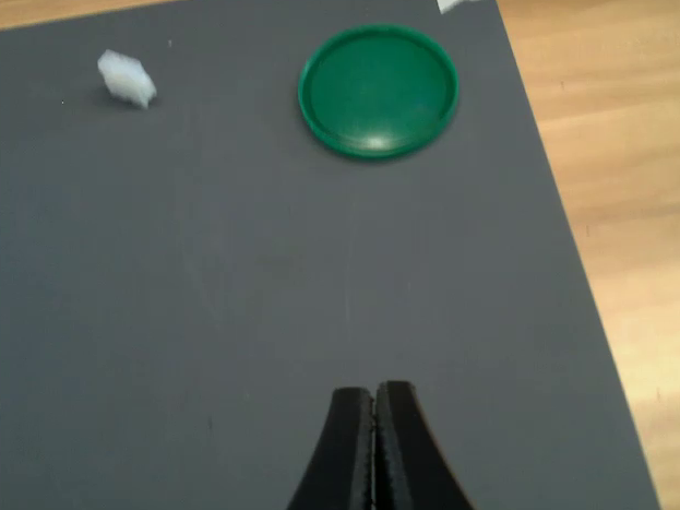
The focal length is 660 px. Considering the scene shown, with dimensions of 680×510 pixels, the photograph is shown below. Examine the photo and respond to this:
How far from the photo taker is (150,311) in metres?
0.327

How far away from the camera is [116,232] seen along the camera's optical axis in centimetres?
34.8

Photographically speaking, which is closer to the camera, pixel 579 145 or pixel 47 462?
pixel 47 462

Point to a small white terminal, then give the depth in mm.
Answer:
(127, 78), 367 mm

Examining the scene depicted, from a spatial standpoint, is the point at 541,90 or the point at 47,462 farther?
the point at 541,90

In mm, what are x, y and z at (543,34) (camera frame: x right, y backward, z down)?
(117, -384, -127)

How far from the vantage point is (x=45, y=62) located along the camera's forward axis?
40.1 cm

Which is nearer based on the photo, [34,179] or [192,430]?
[192,430]

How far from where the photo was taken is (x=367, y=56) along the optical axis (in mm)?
383

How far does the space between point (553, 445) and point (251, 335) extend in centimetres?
14.4

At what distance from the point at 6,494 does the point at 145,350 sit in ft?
0.276

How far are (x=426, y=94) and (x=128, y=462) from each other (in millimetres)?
241

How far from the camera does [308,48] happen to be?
0.392 m

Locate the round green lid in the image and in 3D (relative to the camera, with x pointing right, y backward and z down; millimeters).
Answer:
(377, 89), at (21, -373, -93)

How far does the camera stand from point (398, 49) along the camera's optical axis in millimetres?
384

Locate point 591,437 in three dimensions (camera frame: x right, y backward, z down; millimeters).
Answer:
(108, -287, 78)

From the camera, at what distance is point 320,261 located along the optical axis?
332 millimetres

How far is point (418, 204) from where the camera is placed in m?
0.342

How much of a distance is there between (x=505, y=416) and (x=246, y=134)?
0.658ft
